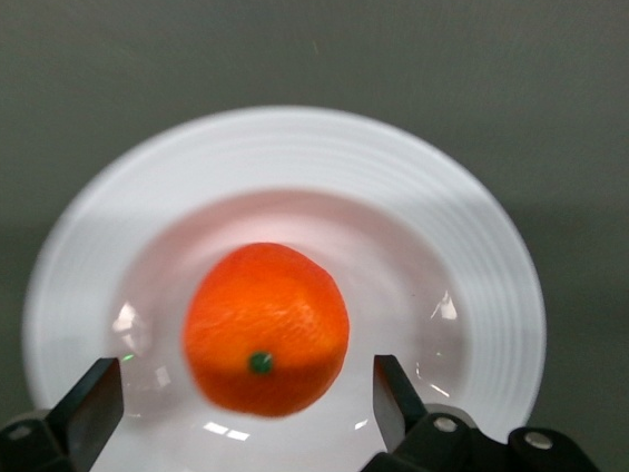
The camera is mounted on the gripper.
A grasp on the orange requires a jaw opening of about 61 mm.
